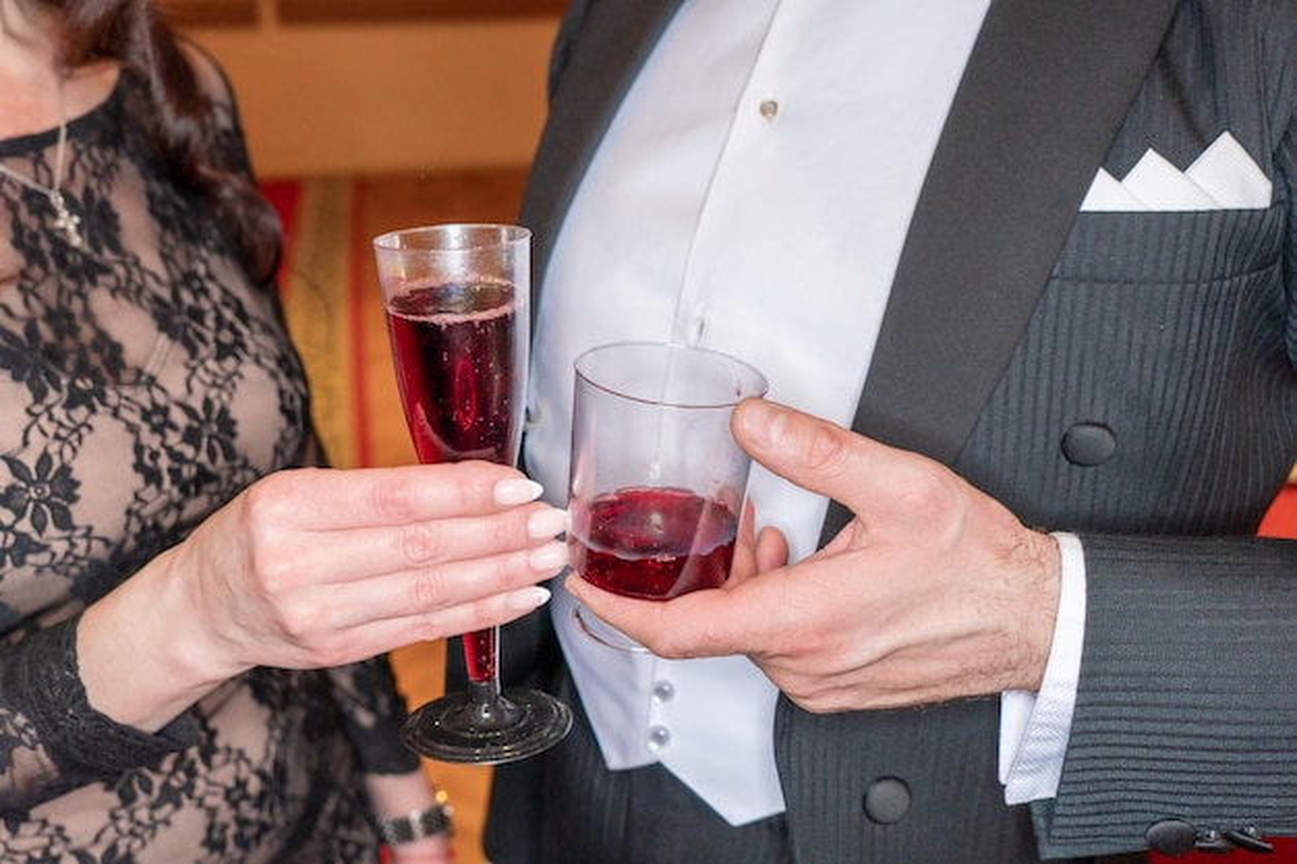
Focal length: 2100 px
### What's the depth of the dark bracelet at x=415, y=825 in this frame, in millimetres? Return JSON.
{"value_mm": 935}

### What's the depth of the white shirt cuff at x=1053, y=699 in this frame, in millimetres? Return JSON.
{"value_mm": 726}

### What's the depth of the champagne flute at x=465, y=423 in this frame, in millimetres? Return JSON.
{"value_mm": 704}

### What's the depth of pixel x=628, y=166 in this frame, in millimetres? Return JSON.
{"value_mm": 881}

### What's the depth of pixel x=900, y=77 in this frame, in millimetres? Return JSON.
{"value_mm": 805}

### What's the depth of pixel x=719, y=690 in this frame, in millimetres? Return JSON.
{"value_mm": 833}

